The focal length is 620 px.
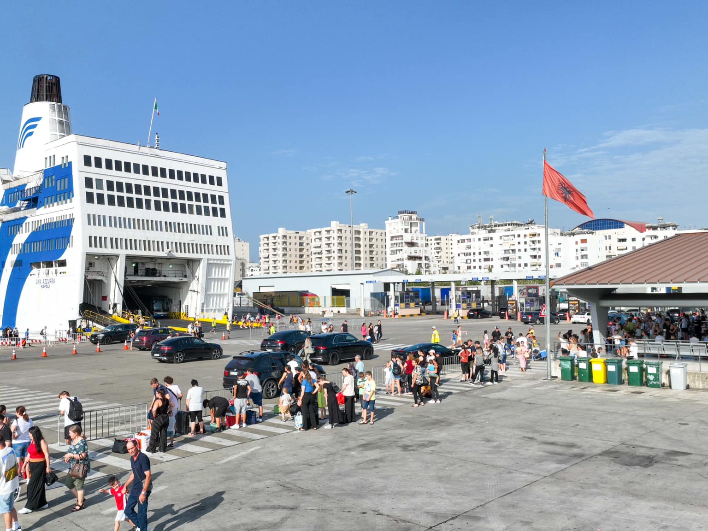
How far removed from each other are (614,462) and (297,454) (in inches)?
243

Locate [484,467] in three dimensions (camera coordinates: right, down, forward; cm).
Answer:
(243, 378, 1178)

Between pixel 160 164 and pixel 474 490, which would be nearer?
pixel 474 490

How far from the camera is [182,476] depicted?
11.5m

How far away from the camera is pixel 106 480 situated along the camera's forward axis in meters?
11.3

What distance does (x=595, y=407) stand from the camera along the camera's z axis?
707 inches

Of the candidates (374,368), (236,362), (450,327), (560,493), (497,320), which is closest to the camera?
(560,493)

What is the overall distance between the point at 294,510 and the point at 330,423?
647cm

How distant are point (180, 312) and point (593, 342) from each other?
47.4 m

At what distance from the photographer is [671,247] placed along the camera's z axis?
2913 cm

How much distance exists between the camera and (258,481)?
1097cm

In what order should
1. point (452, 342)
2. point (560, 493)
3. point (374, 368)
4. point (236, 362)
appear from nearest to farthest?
point (560, 493) → point (236, 362) → point (374, 368) → point (452, 342)

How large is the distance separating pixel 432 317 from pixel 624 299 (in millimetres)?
49246

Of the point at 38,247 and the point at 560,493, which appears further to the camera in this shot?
the point at 38,247

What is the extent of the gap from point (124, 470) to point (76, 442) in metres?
2.63

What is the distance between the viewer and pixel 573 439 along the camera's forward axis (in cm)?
1403

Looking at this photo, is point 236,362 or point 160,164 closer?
point 236,362

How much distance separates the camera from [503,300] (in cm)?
8048

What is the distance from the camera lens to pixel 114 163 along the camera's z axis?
57.3 meters

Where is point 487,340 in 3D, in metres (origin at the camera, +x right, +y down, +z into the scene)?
(7.32, 4.13, 34.67)

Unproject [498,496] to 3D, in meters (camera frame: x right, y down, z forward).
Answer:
(2.28, 3.67, 10.02)

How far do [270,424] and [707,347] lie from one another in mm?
16464

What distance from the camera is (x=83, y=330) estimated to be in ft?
172
